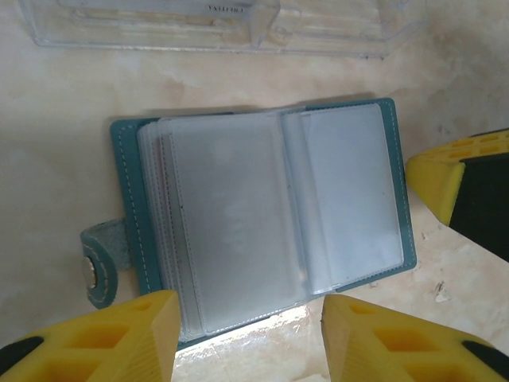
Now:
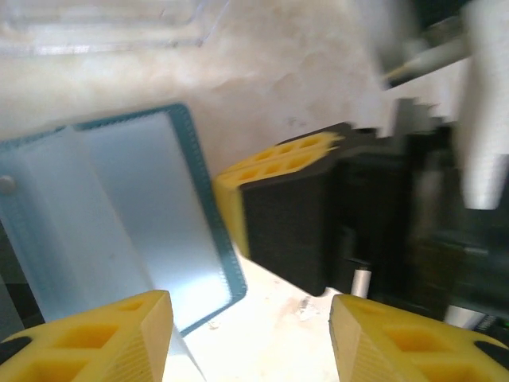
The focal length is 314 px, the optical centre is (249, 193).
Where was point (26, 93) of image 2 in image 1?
[278, 80]
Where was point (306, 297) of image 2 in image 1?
[442, 282]
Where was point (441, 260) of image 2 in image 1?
out of view
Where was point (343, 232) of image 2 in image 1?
out of view
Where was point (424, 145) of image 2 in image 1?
out of view
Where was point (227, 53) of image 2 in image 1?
[399, 68]
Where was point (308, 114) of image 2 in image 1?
[452, 125]
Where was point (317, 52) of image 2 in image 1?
[463, 74]
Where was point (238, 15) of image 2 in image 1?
[409, 39]
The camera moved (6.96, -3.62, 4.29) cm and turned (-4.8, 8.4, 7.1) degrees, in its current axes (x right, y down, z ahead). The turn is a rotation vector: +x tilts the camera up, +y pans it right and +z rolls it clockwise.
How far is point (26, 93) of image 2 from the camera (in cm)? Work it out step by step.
Match in image 1: (278, 80)
Lens distortion: small
With the camera's turn undone = (278, 80) rotated by (4.8, -8.4, -7.1) degrees = (216, 49)
Shift in x = 216 - 26 = 190 px
Pixels from centre = 216 - 249 = -33 px
Depth = (focal length * move right - pixels from centre * move ahead) / shift = (314 * 6.96 - (-33) * 4.29) / 190 = (2185.44 - (-141.57)) / 190 = 2327.01 / 190 = 12.2 cm
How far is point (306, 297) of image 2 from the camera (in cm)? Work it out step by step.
Match in image 1: (442, 282)
Lens distortion: small
With the camera's turn undone = (442, 282) rotated by (4.8, -8.4, -7.1) degrees = (388, 229)
Shift in x = 388 - 306 = 82 px
Pixels from centre = 388 - 249 = 139 px
Depth = (focal length * move right - pixels from centre * move ahead) / shift = (314 * 6.96 - 139 * 4.29) / 82 = (2185.44 - 596.31) / 82 = 1589.13 / 82 = 19.4 cm
